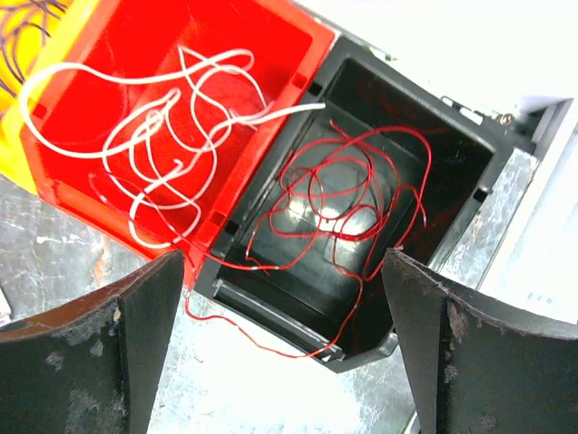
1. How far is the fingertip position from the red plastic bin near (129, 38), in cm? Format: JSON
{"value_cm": 17.1}
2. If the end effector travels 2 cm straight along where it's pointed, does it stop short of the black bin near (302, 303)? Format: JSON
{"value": true}
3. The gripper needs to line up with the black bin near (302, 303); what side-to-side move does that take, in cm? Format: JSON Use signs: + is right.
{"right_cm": 1.4}
